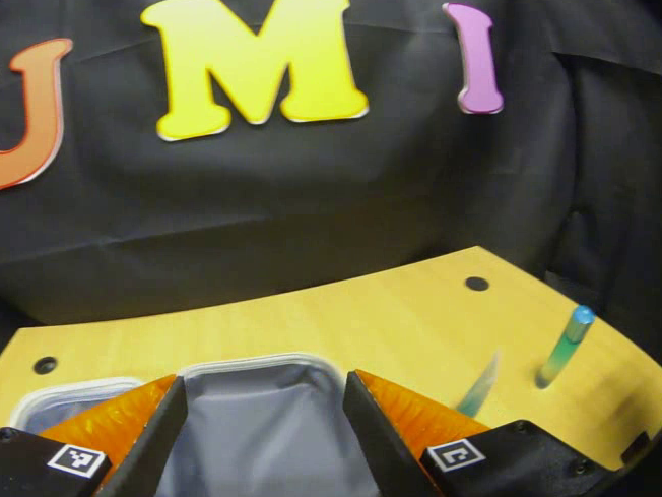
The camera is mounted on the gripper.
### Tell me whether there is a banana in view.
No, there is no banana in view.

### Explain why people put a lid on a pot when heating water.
A lid traps heat and steam, so the water boils faster.

### What depth would a depth sensor at the camera report for the table at (270,330)? [millimeters] Return JSON.
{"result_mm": 493}

### Distance of the point at (260,452) from the lens? [millimeters] Return JSON.
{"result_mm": 276}

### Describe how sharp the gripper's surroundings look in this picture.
Slightly soft and blurry

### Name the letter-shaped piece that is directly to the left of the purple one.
The yellow M

